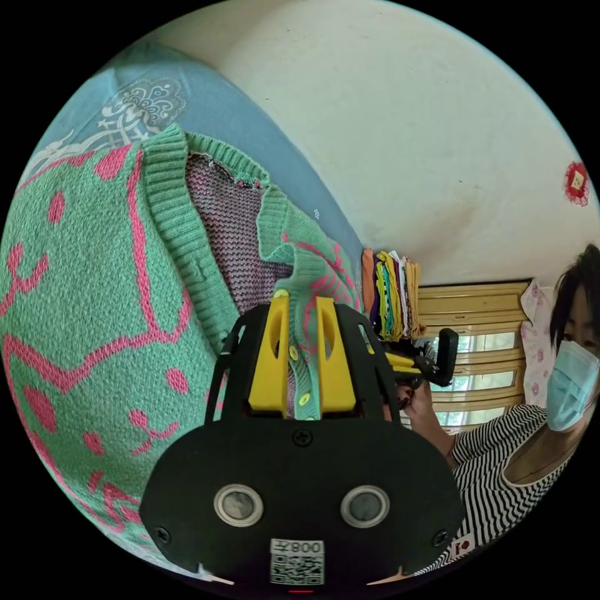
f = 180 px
Along the viewing direction, how far away is the spot at column 372, row 287 (cm)? No need to be exact. -> I'd estimate 80 centimetres.
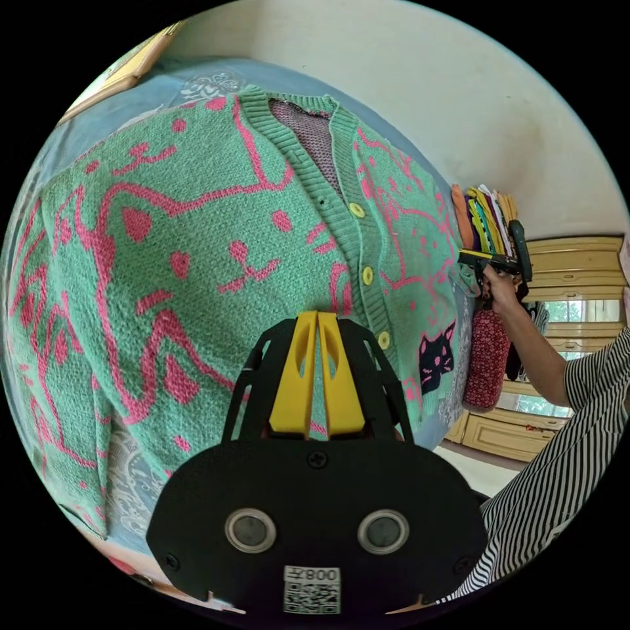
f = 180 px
Along the viewing direction, how far away is the spot at column 409, row 394 (cm)? No need to be exact. -> I'd estimate 30 centimetres.
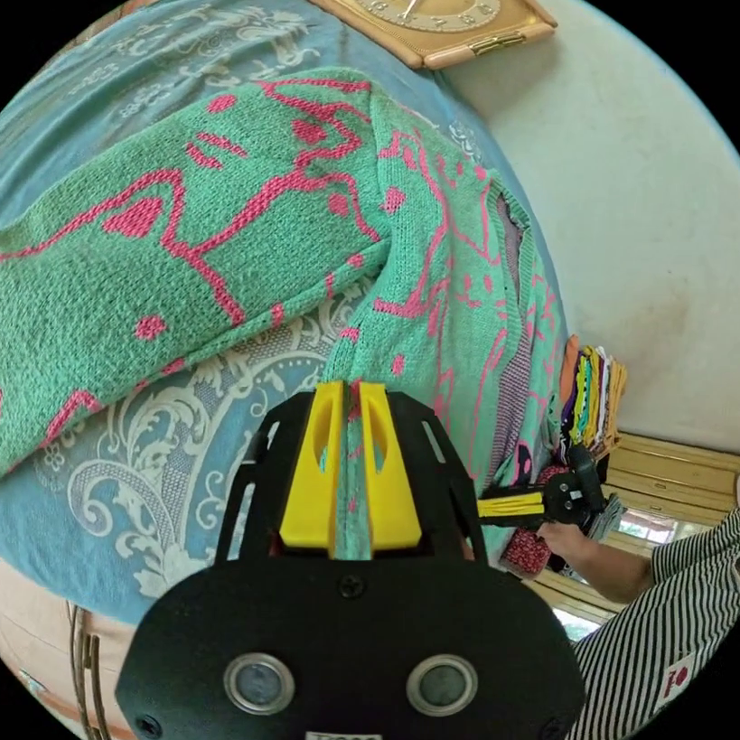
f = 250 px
Along the viewing direction, how far away is the spot at column 150, row 407 (cm)? No need to be exact. -> I'd estimate 15 centimetres.
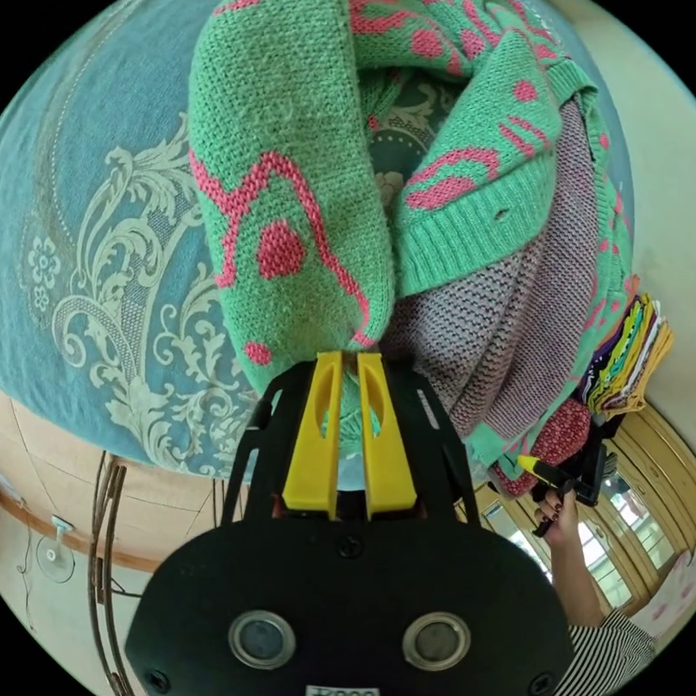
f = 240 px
Along the viewing direction, how far away is the spot at column 234, row 378 (cm)? No need to be exact. -> I'd estimate 23 centimetres.
